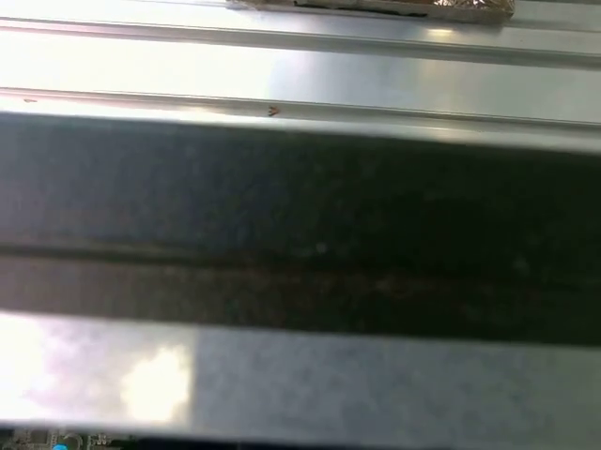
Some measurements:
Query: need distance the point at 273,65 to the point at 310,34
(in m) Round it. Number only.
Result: 0.03
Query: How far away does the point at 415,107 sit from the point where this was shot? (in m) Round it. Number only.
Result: 0.21
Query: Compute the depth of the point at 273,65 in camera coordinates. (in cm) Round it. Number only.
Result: 21
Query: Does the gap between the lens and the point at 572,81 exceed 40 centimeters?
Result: No
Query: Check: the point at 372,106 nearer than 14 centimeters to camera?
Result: No
